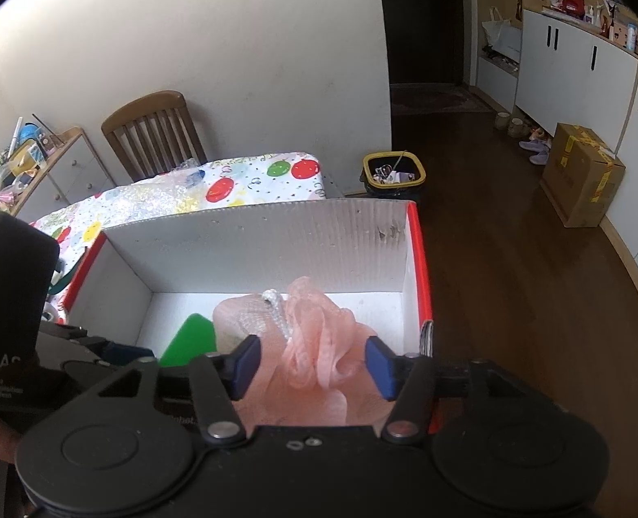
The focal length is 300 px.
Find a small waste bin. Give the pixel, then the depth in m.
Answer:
[394, 173], 1.168 m

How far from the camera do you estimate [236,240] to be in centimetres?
23.9

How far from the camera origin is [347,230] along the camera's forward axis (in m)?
0.22

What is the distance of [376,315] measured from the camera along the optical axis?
260mm

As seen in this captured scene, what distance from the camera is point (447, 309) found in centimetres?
102.5

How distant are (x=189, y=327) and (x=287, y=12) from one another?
1024 mm

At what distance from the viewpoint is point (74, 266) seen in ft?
1.24

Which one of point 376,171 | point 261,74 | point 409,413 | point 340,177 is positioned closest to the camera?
point 409,413

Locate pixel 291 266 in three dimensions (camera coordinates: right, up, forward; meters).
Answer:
(-0.023, -0.006, 0.255)

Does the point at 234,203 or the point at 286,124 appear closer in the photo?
the point at 234,203

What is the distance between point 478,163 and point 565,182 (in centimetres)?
56.1

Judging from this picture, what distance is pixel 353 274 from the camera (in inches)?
10.06

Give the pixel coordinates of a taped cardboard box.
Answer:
(582, 173)

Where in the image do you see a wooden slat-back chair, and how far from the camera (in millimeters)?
[156,132], 1041 millimeters

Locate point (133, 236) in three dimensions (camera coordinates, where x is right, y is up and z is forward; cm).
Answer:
(-17.2, 2.2, 24.5)

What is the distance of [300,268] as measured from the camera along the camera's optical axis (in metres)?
0.26

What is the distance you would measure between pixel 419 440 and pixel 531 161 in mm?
2082

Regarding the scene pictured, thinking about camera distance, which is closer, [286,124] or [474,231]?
[286,124]

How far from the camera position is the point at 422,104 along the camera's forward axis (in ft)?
6.85

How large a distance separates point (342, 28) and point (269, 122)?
0.47 metres
